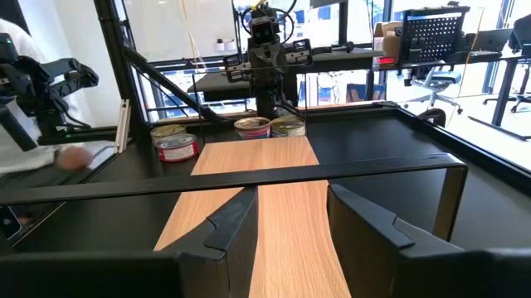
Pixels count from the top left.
Operator: Would pushing the gold-lidded can at pixel [288, 125] to the left, as seen from the camera, move it toward the red-sided can at pixel [177, 146]?
Robot: yes
Operator: Would sliding the red-sided can at pixel [177, 146] rightward in the image start closing the horizontal gap to the gold-lidded can at pixel [288, 125]?
Robot: yes
